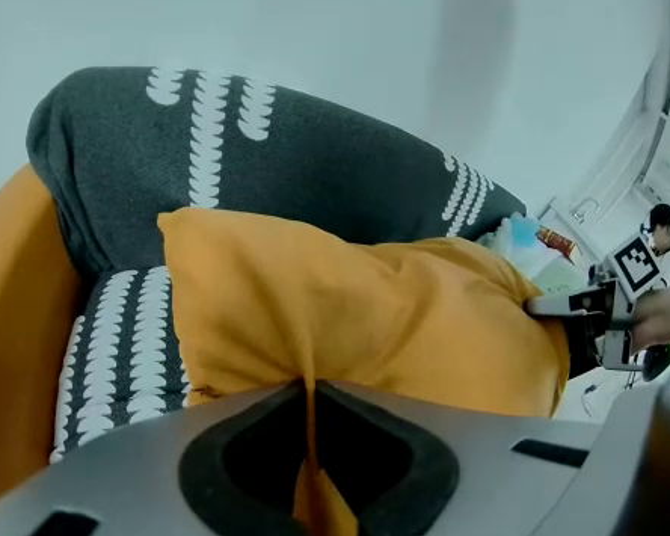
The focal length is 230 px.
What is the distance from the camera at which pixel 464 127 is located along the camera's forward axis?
489mm

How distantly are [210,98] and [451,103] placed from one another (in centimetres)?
49.2

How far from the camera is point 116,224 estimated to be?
237 mm

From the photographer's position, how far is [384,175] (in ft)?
1.388

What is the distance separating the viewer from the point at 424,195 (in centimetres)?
50.1

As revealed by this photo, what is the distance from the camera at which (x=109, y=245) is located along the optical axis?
24.6cm

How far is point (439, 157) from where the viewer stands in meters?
0.476

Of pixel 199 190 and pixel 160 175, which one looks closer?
pixel 160 175

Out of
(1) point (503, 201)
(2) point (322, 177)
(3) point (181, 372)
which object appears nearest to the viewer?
(3) point (181, 372)

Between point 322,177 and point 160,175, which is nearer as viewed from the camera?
point 160,175

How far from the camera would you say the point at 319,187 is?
37.2 centimetres

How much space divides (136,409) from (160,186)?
282 mm

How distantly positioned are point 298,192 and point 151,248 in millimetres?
255

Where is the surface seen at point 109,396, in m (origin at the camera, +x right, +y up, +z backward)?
(-0.246, -0.146, -0.159)

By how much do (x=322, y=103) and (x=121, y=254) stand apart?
0.398 metres

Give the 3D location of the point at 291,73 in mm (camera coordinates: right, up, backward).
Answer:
(-58, 305, -288)

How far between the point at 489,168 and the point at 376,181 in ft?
1.606

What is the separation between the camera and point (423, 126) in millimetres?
449

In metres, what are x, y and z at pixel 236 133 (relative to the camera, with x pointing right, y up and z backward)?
(-0.130, 0.186, -0.266)

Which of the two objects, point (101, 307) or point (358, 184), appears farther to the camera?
point (358, 184)

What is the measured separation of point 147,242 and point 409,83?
546 mm

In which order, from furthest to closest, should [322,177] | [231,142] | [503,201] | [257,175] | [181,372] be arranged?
1. [503,201]
2. [322,177]
3. [257,175]
4. [231,142]
5. [181,372]

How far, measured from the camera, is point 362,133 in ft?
1.186
